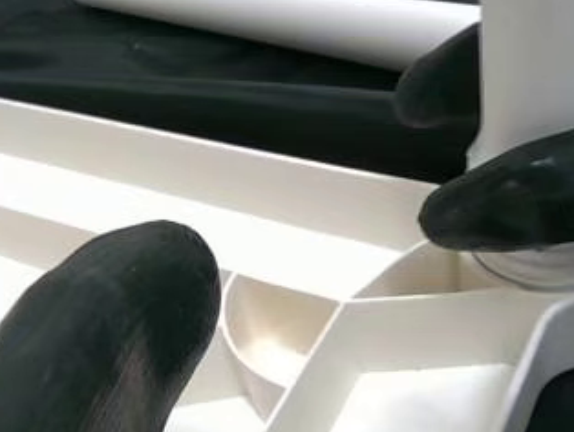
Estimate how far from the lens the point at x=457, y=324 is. 19.6 centimeters
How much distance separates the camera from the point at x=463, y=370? 19.9 centimeters
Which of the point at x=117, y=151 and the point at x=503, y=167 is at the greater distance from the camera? the point at x=117, y=151
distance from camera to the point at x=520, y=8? 15.8 centimeters
